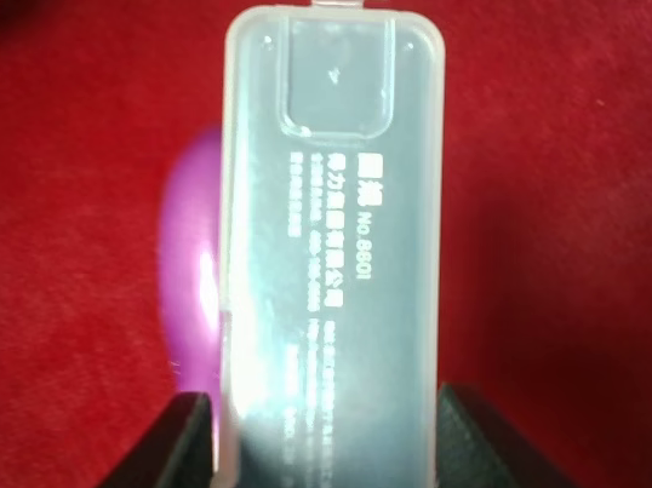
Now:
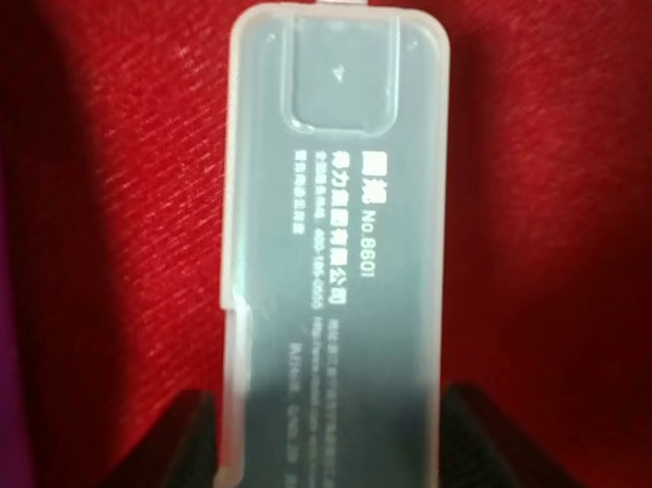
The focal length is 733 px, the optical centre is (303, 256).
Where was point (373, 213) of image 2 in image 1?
moved
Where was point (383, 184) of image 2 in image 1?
moved
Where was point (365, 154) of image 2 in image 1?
moved
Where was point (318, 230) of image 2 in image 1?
moved
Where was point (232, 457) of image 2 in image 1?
moved
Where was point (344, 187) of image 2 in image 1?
moved
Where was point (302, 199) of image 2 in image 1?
moved
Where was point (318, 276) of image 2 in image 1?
moved
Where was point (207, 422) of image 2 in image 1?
on the gripper
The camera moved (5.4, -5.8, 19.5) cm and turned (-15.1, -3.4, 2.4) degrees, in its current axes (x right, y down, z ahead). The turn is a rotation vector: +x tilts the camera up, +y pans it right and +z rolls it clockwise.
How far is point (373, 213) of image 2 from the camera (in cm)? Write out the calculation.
Same point in image 1: it moved, so can't triangulate
Estimated depth: about 11.0 cm
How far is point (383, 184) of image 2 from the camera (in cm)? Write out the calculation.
Same point in image 1: it moved, so can't triangulate
Estimated depth: about 11.0 cm
